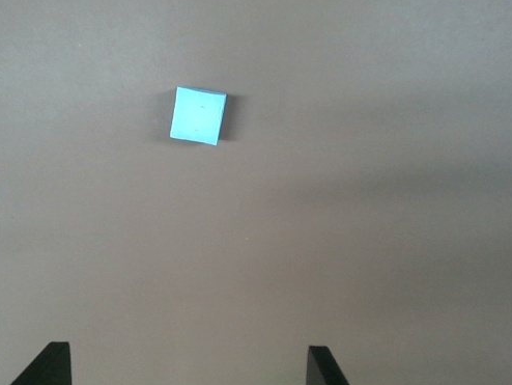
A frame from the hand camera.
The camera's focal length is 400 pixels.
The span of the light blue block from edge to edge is 5.8 cm.
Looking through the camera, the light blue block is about 48.4 cm away.
